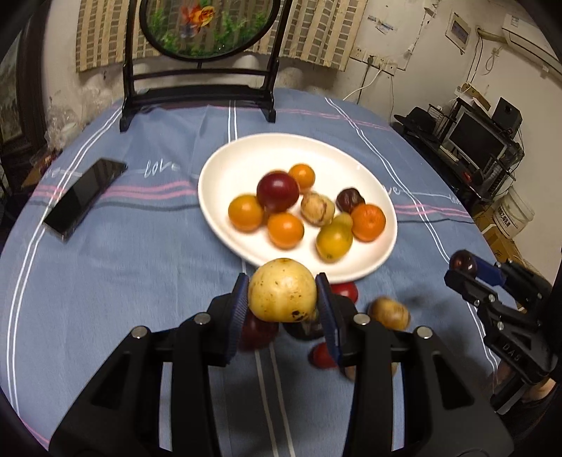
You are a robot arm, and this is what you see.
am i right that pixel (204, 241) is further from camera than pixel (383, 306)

yes

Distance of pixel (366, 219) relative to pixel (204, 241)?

0.183 metres

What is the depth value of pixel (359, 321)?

0.075 metres

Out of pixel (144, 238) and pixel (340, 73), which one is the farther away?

pixel (340, 73)

